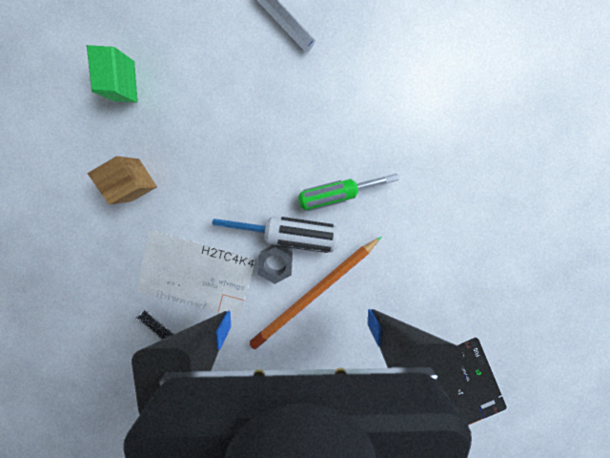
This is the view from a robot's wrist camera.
Please estimate how far the pencil lies ahead of the gripper tips along its pointing axis.
35 mm

Please estimate how far the nut lies ahead of the gripper tips along its pointing axis.
35 mm

Please estimate how far the card near (194,274) lies ahead of the gripper tips along its pointing axis.
42 mm

Please estimate how far the card near (477,385) lies ahead of the gripper tips along its pointing axis.
44 mm

